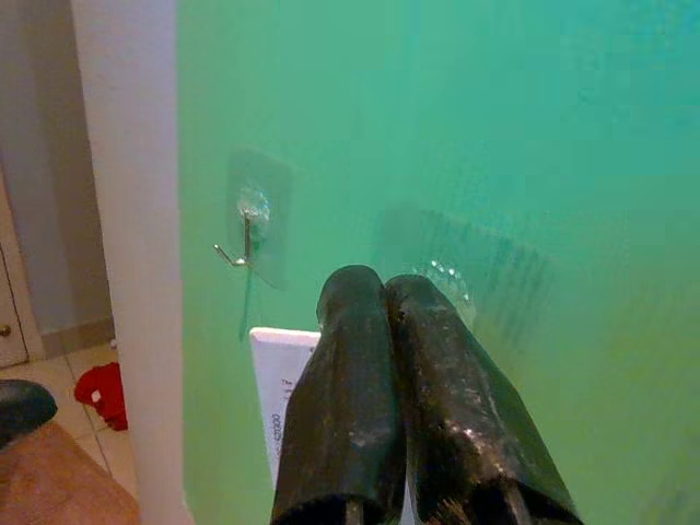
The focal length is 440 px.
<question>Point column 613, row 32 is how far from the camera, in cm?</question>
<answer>8.7 centimeters.</answer>
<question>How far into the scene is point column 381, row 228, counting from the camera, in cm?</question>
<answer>14.3 centimeters.</answer>
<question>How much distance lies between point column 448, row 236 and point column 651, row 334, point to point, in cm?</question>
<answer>5.3 centimeters.</answer>
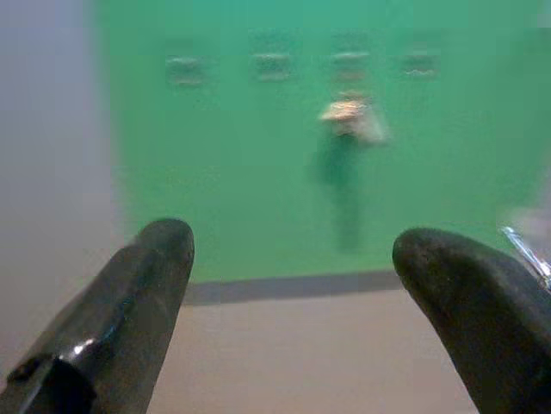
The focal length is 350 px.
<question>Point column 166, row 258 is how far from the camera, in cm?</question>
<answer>8.0 centimeters.</answer>
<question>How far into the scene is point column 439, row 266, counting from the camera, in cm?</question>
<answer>8.1 centimeters.</answer>
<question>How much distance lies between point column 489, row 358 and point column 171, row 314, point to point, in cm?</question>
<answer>6.8 centimeters.</answer>
